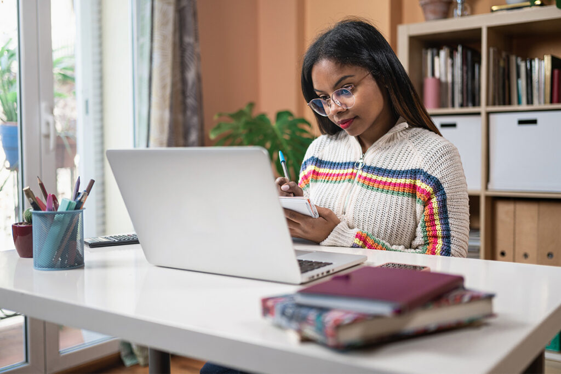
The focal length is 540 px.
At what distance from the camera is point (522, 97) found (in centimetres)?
236

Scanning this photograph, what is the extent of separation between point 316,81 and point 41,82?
129 cm

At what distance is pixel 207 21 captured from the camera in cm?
297

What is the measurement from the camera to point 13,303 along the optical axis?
2.69 ft

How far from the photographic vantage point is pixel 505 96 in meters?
2.42

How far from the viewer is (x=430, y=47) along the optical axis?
108 inches

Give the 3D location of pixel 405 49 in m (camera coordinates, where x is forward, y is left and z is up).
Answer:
(2.55, -0.59, 0.64)

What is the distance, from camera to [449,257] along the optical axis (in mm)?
1074

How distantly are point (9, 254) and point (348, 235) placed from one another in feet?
2.37

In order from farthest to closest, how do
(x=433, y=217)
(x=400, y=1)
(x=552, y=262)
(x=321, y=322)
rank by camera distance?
(x=400, y=1) → (x=552, y=262) → (x=433, y=217) → (x=321, y=322)

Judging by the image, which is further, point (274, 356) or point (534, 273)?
point (534, 273)

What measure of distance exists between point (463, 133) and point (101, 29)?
1739 mm

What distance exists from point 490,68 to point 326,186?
1.28m

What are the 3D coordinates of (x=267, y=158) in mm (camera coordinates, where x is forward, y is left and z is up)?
(713, 18, 37)

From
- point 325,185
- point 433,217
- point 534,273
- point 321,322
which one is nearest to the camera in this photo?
point 321,322

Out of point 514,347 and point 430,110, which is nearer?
point 514,347

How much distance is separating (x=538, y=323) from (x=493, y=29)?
6.73 feet

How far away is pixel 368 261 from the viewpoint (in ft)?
3.36

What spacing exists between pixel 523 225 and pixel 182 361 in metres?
1.64

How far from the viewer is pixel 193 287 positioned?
31.9 inches

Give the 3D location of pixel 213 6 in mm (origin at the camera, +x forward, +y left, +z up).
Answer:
(2994, 369, 991)

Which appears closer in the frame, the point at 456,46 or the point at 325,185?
the point at 325,185

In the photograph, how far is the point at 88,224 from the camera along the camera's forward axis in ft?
8.24
